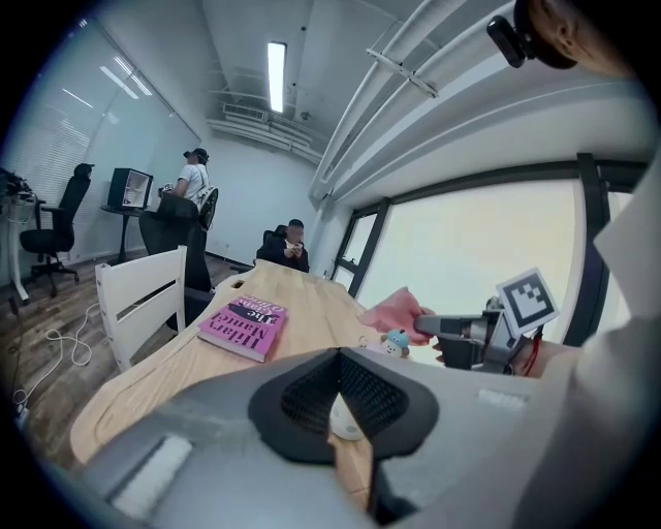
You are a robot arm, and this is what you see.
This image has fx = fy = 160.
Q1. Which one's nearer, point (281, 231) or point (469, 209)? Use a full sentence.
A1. In the comparison between point (281, 231) and point (469, 209), the closer to the camera is point (469, 209).

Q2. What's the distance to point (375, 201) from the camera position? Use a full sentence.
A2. The distance from the camera to point (375, 201) comes out to 180.1 cm.

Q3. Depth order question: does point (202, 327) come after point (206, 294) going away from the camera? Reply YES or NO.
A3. NO

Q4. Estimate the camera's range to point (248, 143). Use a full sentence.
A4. The scene depth at point (248, 143) is 264.3 cm.

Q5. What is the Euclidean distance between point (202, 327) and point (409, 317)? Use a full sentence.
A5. Going straight from point (202, 327) to point (409, 317) covers 40.4 cm.

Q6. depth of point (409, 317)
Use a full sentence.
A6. The camera is separated from point (409, 317) by 23.2 cm.

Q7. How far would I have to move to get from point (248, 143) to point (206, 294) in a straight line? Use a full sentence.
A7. The straight-line distance between point (248, 143) and point (206, 294) is 377.2 cm.

